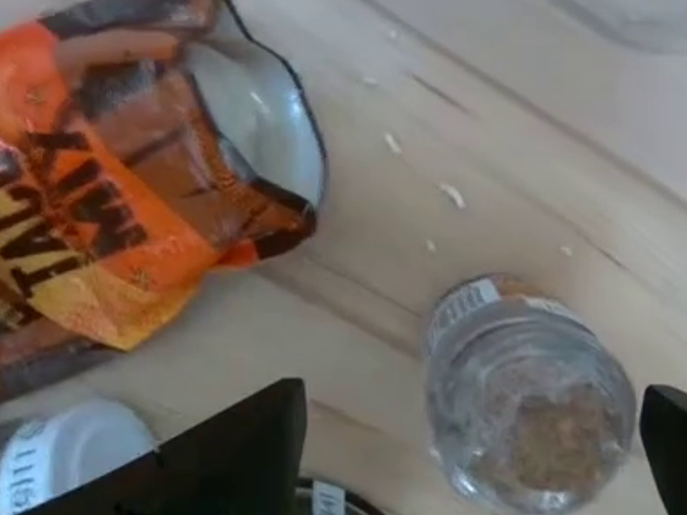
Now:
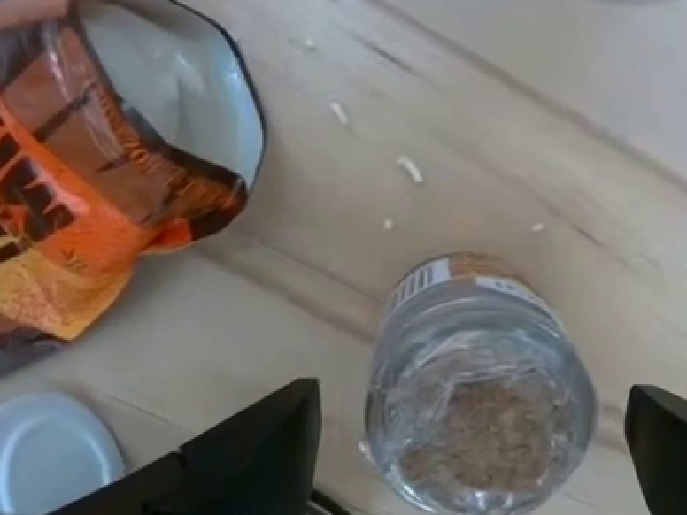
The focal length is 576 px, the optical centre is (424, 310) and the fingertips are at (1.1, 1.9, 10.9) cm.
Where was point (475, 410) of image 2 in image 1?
[538, 420]
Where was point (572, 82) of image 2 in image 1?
[603, 120]
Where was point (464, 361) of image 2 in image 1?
[530, 376]
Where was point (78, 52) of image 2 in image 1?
[184, 91]
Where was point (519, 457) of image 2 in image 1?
[574, 461]
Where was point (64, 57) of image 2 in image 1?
[167, 94]
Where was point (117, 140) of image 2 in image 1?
[209, 170]
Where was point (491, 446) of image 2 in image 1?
[550, 452]
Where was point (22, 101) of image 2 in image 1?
[115, 131]
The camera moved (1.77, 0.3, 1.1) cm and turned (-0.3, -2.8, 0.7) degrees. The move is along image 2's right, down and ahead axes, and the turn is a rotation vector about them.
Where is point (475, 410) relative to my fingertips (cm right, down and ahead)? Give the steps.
In image 1: (538, 420)
Lens distortion: small
Without the rotation = (538, 420) rotated by (0.3, 2.8, -0.7) degrees = (569, 416)
Shift in x = 569 - 475 = 94 px
Pixels from centre = 569 - 424 = 145 px
Depth = (focal length * move right - pixels from centre * move ahead) / shift = (576 * 1.77 - 145 * 1.1) / 94 = (1019.52 - 159.5) / 94 = 860.02 / 94 = 9.1 cm
Right of the camera = (x - centre x) * depth / focal length = (475 - 424) * 9.1 / 576 = 0.8 cm
Down from the camera = (y - centre y) * depth / focal length = (410 - 310) * 9.1 / 576 = 1.6 cm
Offset = (right, down, depth) - fingertips = (0.8, 1.6, 9.1) - (1.1, 1.9, 10.9) = (-0.3, -0.3, -1.8) cm
Would the fingertips close on that exact spot? yes
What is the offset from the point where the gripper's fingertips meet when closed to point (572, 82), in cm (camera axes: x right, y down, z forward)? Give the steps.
In image 1: (603, 120)
Lens distortion: small
Without the rotation = (603, 120) rotated by (0.3, 2.8, -0.7) degrees = (632, 111)
Shift in x = 632 - 572 = 60 px
Pixels from centre = 632 - 424 = 208 px
Depth = (focal length * move right - pixels from centre * move ahead) / shift = (576 * 1.77 - 208 * 1.1) / 60 = (1019.52 - 228.8) / 60 = 790.72 / 60 = 13.2 cm
Right of the camera = (x - centre x) * depth / focal length = (572 - 424) * 13.2 / 576 = 3.4 cm
Down from the camera = (y - centre y) * depth / focal length = (82 - 310) * 13.2 / 576 = -5.2 cm
Offset = (right, down, depth) - fingertips = (3.4, -5.2, 13.2) - (1.1, 1.9, 10.9) = (2.3, -7.1, 2.3) cm
Would the fingertips close on that exact spot? no
